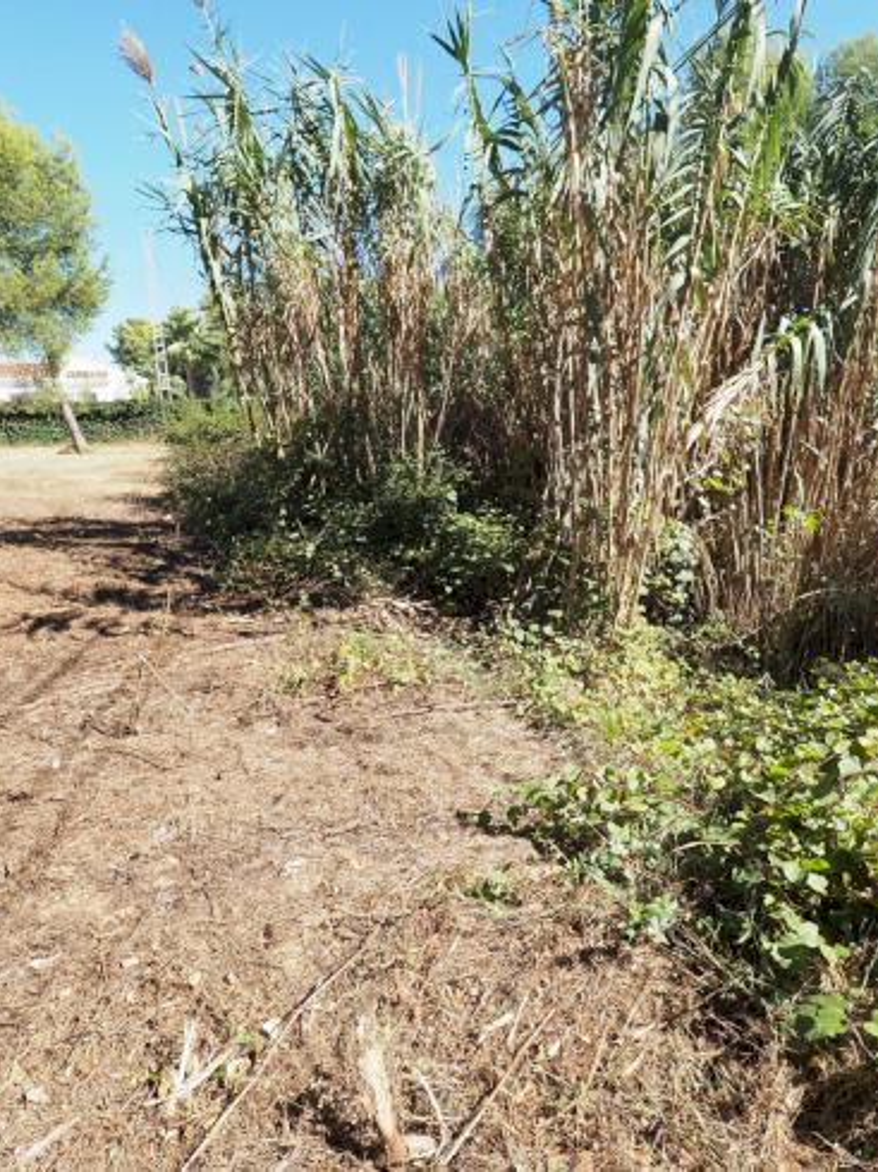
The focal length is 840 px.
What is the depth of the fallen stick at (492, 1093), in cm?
161.1
